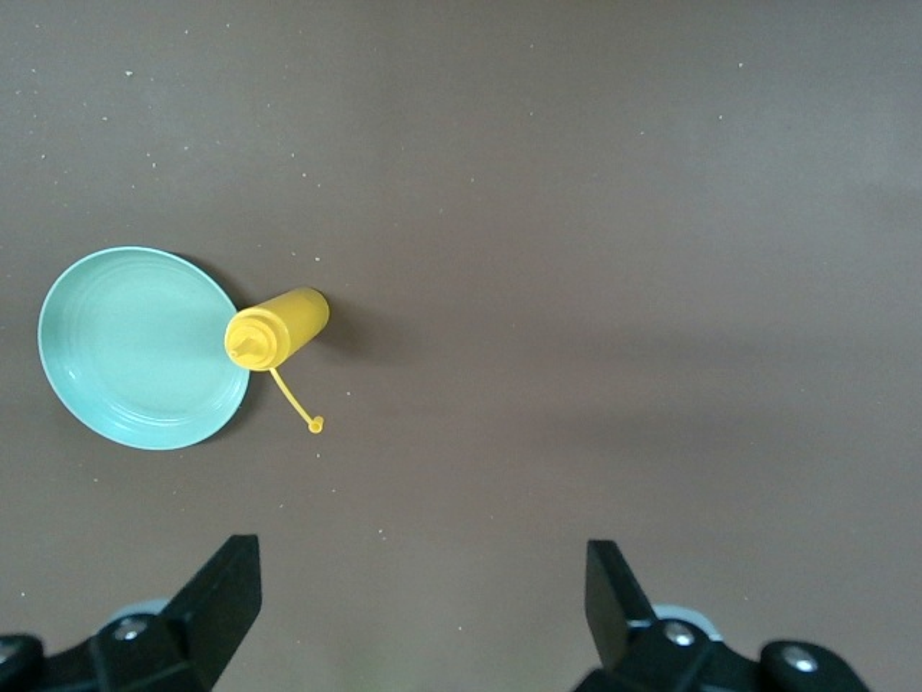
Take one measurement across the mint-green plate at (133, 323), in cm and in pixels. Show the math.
Physical span ≈ 19.7 cm
Edge pixels: (120, 248), (162, 448)
Apparent span = √((162 − 120)² + (448 − 248)²) = 204 px
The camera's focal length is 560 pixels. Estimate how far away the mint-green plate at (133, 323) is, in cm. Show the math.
Depth = focal length × physical span / apparent span = 560 × 19.7 / 204 = 54.1 cm
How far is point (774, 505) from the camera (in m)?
0.597
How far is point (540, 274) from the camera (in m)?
0.535
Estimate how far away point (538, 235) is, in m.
0.527
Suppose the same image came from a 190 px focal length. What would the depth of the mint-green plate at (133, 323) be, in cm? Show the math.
Depth = focal length × physical span / apparent span = 190 × 19.7 / 204 = 18.3 cm
